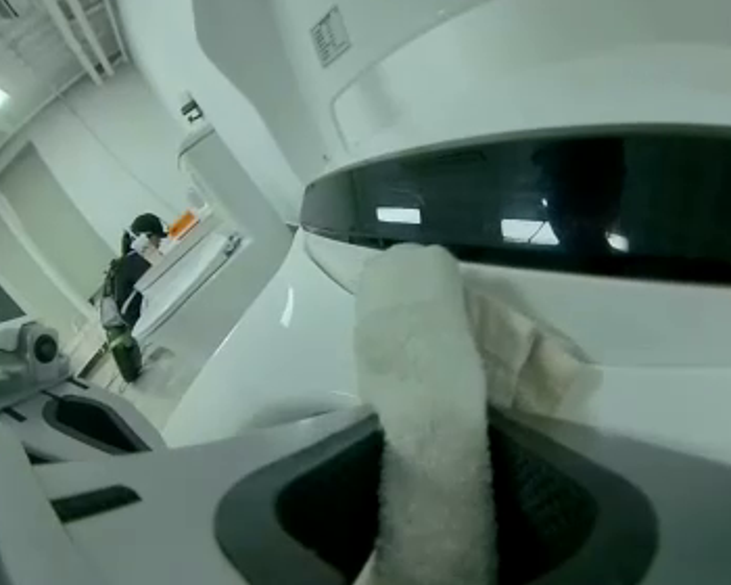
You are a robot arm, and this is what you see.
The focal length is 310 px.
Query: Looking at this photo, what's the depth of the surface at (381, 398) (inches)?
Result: It's roughly 3.6 in from the lens.
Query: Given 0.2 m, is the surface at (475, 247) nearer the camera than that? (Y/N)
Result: Y
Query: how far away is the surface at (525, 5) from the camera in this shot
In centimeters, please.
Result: 10.0 cm or so.
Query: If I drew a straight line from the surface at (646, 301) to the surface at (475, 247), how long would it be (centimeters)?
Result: It's about 6.0 cm.
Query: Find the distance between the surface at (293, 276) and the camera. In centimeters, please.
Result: Roughly 28.1 cm from the viewpoint.
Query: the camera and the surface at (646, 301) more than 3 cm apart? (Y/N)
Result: Y
